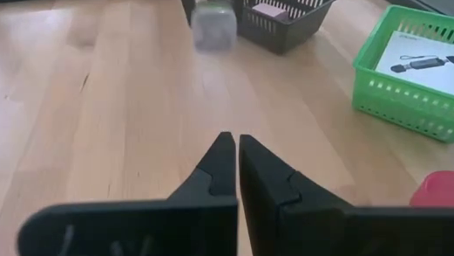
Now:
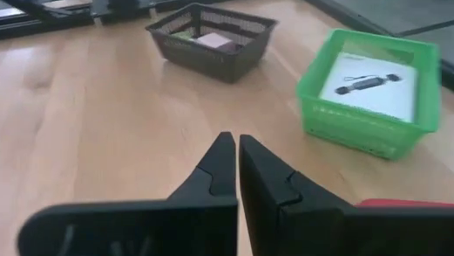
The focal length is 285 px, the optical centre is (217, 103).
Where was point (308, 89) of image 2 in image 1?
[366, 62]
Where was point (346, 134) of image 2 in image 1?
[400, 113]
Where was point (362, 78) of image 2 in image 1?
[421, 57]
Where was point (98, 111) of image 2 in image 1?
[143, 72]
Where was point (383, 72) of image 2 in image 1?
[443, 54]
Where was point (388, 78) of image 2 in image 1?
[448, 59]
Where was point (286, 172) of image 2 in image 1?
on the gripper
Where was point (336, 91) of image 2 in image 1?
[392, 68]
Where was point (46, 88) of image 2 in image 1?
[91, 47]
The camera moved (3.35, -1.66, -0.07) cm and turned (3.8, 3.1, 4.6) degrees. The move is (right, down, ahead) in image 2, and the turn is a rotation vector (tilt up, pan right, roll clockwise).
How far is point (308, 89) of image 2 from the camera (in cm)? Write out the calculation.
Match in image 1: (366, 62)
Lens distortion: small
Without the rotation = (366, 62) rotated by (-3.8, -3.1, -4.6) degrees = (343, 71)
Shift in x = 343 - 308 = 35 px
Pixels from centre = 343 - 217 = 126 px
Depth = (focal length · move right - pixels from centre · move ahead) / shift = (285 · 3.35 - 126 · (-0.07)) / 35 = (954.75 - (-8.82)) / 35 = 963.57 / 35 = 27.5 cm
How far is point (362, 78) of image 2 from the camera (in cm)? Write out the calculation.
Match in image 1: (421, 57)
Lens distortion: small
Without the rotation = (421, 57) rotated by (-3.8, -3.1, -4.6) degrees = (393, 63)
Shift in x = 393 - 362 = 31 px
Pixels from centre = 393 - 217 = 176 px
Depth = (focal length · move right - pixels from centre · move ahead) / shift = (285 · 3.35 - 176 · (-0.07)) / 31 = (954.75 - (-12.32)) / 31 = 967.07 / 31 = 31.2 cm
